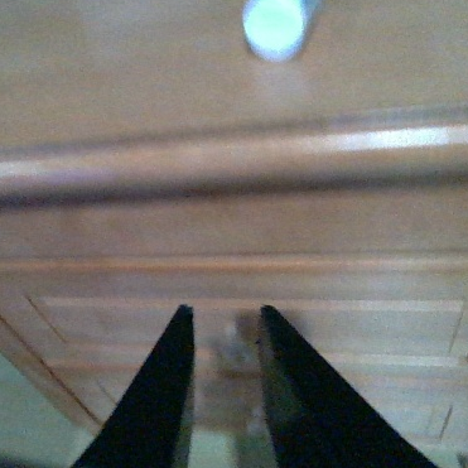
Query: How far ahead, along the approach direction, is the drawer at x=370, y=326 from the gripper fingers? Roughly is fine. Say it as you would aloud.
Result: fifteen centimetres
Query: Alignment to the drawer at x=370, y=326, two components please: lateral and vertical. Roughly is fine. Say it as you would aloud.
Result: right by ten centimetres, down by fourteen centimetres
